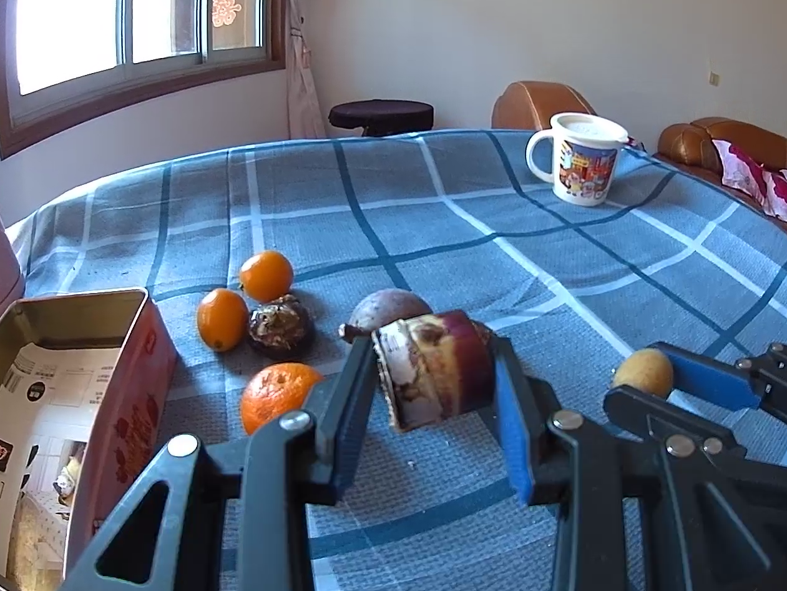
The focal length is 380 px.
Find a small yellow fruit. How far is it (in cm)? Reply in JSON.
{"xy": [643, 372], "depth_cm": 12.5}
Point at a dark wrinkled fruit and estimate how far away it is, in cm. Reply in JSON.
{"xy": [279, 332], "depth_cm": 20.4}
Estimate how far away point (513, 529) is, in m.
0.128
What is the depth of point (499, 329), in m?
0.246
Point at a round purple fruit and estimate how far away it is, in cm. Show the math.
Pixel: (390, 308)
Edges: (346, 321), (419, 297)
Apparent span = √((419 - 346)² + (321 - 297)²) = 77 px
Actual span ≈ 4.1 cm
Depth = focal length × actual span / apparent span = 380 × 4.1 / 77 = 20.2 cm
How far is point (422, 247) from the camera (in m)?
0.337
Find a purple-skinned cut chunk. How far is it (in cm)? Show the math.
Pixel: (437, 371)
Edges: (380, 379), (490, 356)
Apparent span = √((490 - 380)² + (379 - 356)²) = 112 px
Actual span ≈ 3.2 cm
Depth = focal length × actual span / apparent span = 380 × 3.2 / 112 = 10.9 cm
